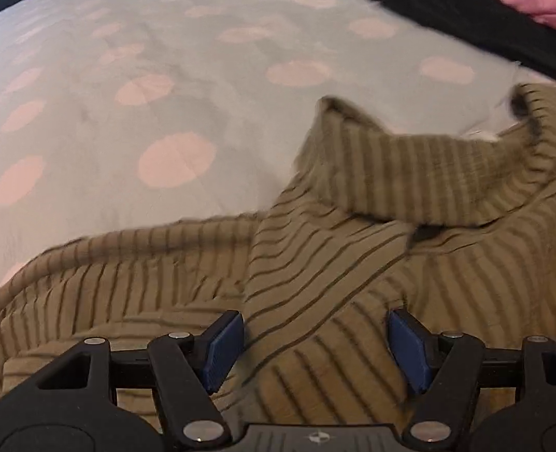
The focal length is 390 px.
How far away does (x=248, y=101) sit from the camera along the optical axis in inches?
14.74

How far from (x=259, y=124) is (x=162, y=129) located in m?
0.094

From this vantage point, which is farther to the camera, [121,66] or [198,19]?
[198,19]

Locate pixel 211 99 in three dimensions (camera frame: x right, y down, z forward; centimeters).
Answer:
(-7.0, -13.0, 38.1)

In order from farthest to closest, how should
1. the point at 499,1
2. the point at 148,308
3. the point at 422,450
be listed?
the point at 499,1, the point at 148,308, the point at 422,450

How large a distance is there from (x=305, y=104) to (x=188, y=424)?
0.340 metres

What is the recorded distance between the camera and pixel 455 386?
0.229 feet

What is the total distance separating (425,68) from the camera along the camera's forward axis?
0.407 m

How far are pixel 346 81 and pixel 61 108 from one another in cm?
34.1

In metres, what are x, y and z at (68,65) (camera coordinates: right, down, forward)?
(-0.328, -0.242, 0.493)

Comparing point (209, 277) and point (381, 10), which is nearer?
point (209, 277)

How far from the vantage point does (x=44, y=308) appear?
8.66 inches

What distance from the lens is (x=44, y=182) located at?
32.1cm

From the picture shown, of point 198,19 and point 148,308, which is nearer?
point 148,308

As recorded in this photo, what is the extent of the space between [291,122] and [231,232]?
0.145 metres

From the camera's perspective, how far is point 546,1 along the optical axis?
1.623 feet

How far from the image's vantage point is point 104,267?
241mm

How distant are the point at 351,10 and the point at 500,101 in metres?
0.296

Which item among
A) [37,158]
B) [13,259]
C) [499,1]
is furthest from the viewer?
[499,1]

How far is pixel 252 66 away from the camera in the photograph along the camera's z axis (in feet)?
1.385

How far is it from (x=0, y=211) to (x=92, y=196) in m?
0.111

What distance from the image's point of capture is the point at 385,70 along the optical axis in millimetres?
403

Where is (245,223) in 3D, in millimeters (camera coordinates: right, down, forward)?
(-21, -2, 254)
